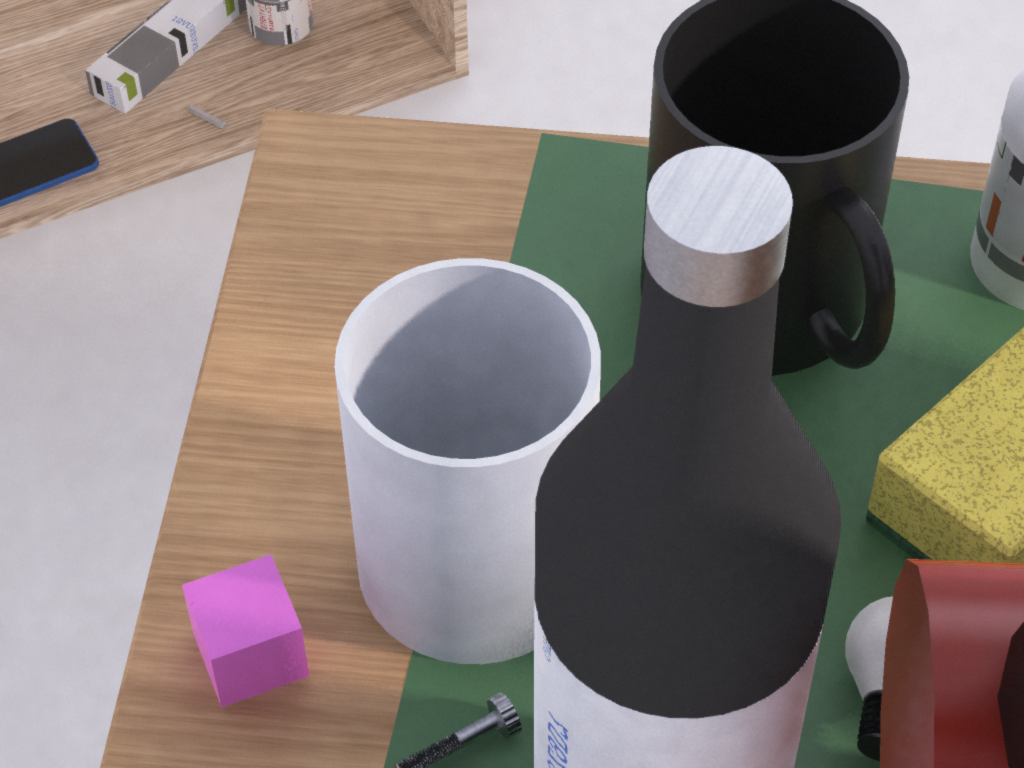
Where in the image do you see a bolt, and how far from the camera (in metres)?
(470, 733), 0.702 metres

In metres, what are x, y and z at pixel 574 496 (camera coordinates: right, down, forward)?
(0.015, 0.027, 0.522)

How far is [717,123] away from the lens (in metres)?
0.812

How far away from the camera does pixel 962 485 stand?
2.375 ft

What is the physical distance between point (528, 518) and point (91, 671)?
3.765 ft

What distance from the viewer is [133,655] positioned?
73.3 centimetres

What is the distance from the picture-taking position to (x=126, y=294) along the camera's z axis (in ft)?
6.521

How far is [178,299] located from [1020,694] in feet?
5.105

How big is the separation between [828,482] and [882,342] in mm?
213

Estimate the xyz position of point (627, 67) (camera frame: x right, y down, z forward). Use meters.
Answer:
(0.115, -0.314, 2.163)

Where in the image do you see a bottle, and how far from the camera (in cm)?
(687,508), 50.0 cm

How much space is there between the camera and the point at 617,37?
218.9 cm

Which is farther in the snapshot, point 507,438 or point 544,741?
point 507,438

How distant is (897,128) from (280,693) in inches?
11.01

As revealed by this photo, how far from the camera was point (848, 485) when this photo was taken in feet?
2.535

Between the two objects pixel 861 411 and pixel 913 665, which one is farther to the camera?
pixel 861 411

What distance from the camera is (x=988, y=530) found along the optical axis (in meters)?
0.713

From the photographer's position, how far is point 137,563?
1810 millimetres

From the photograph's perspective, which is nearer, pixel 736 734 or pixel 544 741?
pixel 736 734
